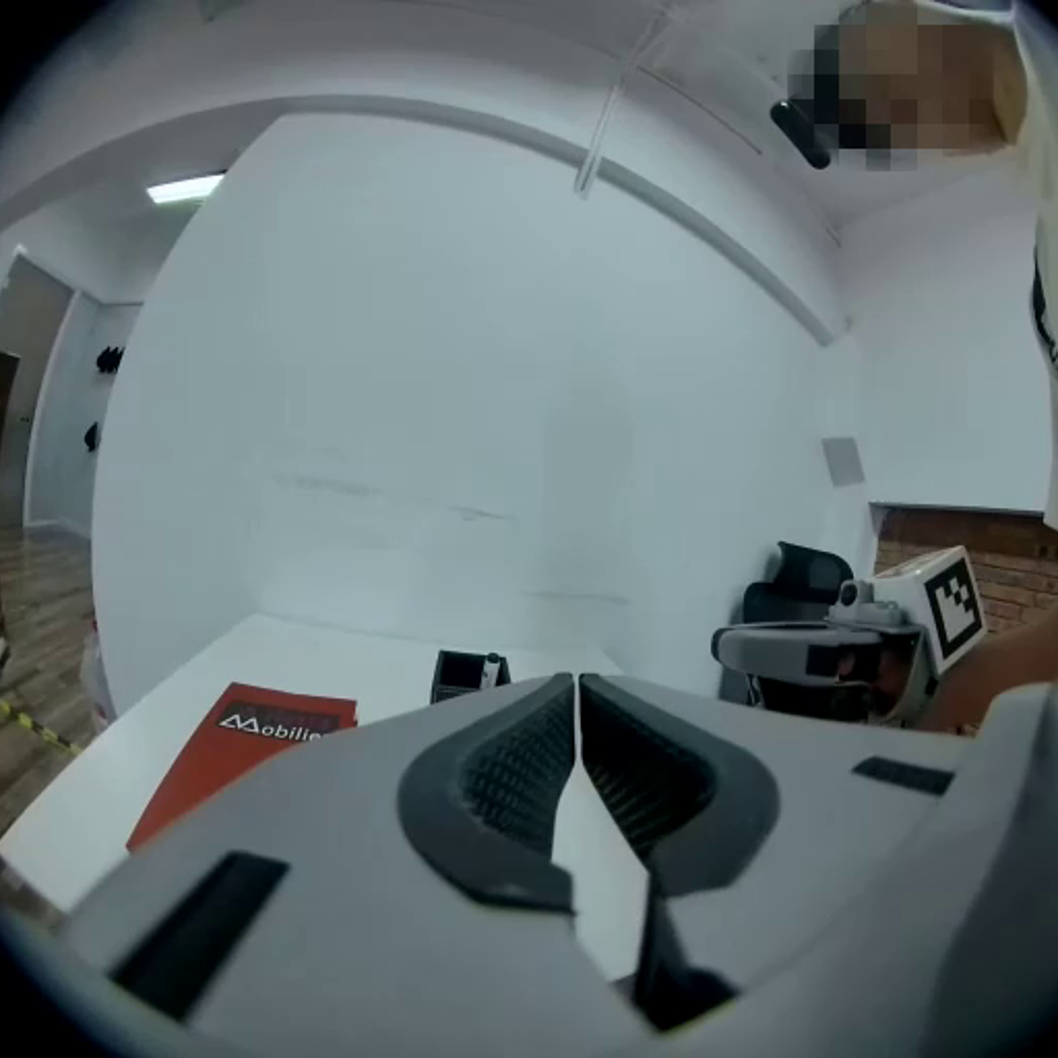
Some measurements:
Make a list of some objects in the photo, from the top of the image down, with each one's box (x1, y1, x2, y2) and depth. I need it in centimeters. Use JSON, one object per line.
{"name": "black office chair", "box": [719, 541, 853, 717], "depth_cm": 91.3}
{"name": "small black box", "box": [430, 651, 510, 703], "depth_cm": 33.8}

